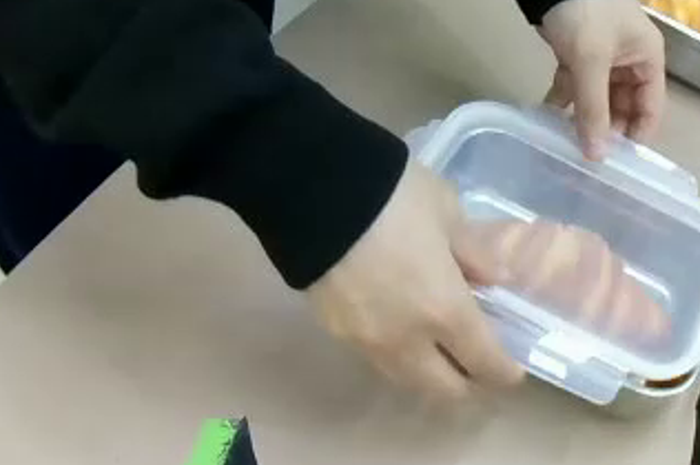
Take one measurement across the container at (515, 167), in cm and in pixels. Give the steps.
Real span ≈ 19.7 cm
Edges: (521, 110), (677, 396)
Span in the image = sqrt((677 - 521)^2 + (396 - 110)^2) = 326 px
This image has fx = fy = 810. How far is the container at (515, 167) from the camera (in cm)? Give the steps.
Distance = focal length * real span / span in the image = 810 * 19.7 / 326 = 48.9 cm
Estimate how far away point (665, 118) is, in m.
0.621
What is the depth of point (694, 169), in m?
0.594
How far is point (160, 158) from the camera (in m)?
0.327
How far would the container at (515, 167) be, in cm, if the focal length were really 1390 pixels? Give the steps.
Distance = focal length * real span / span in the image = 1390 * 19.7 / 326 = 84.0 cm
